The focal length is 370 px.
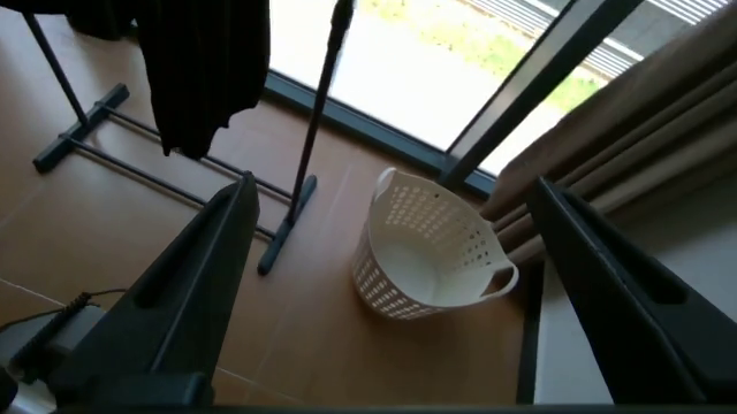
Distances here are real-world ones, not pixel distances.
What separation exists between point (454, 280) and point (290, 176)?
696 mm

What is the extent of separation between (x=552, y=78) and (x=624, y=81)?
168mm

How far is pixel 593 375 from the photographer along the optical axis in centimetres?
100.9

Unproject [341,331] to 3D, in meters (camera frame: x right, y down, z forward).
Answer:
(-0.087, 0.397, 1.175)

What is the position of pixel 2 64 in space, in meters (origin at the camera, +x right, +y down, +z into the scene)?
(-1.239, -0.478, 1.234)

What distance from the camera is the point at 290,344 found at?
1109 millimetres

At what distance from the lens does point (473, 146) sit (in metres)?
1.303

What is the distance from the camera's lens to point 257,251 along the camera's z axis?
3.969ft

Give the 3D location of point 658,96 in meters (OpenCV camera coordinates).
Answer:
(0.672, -0.258, 0.859)

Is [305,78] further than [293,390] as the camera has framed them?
Yes

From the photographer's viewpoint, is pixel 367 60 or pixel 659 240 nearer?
pixel 659 240

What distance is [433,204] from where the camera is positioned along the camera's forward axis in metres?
1.238

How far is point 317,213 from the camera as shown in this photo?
133.8 centimetres

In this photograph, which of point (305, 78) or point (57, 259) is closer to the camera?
point (57, 259)

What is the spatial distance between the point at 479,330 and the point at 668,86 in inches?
35.99

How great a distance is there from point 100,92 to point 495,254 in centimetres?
148.9

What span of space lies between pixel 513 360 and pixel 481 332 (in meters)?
0.144

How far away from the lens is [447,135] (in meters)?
1.633

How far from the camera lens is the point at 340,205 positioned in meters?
1.385

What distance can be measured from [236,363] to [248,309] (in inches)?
6.03

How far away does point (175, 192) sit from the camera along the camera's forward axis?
47.54 inches
